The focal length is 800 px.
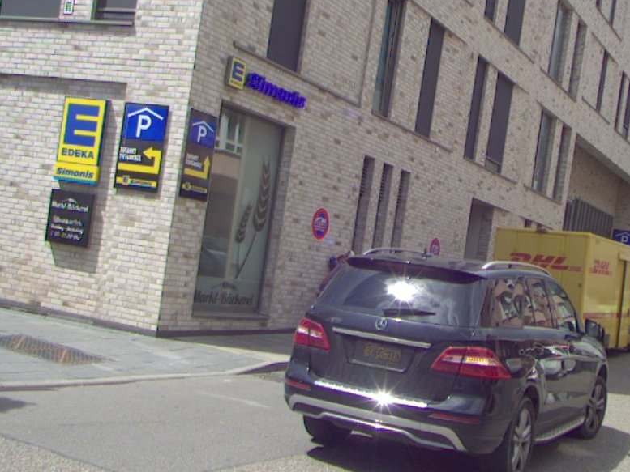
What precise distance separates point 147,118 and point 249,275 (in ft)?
10.5

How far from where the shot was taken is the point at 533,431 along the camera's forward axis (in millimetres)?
6382

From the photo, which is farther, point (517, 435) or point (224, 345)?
point (224, 345)

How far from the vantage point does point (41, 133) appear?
13079 mm

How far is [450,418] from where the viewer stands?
18.1ft

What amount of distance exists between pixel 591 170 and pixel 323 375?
30.9 meters

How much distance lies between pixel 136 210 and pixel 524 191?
14.4 metres

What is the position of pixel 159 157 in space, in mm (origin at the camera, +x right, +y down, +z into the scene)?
(-2264, -1096, 11993)

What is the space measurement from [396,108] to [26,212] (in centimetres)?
774

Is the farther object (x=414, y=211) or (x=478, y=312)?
(x=414, y=211)

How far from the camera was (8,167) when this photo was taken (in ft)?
43.6

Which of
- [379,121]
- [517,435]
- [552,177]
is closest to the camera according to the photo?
[517,435]

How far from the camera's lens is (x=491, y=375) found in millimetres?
5631

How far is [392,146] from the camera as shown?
16.8 meters

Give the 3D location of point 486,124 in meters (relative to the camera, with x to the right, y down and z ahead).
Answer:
(4.49, -2.81, 20.81)

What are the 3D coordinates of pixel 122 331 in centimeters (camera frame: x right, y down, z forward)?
(-284, 137, 1200)

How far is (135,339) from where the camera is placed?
11.4 m

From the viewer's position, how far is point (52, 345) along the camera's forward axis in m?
10.1

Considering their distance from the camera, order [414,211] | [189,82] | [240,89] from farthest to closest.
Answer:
[414,211] → [240,89] → [189,82]

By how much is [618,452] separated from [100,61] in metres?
9.16

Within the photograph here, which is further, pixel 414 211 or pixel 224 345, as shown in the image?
pixel 414 211

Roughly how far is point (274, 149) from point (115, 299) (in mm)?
3768

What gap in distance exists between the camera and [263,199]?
13.9 metres
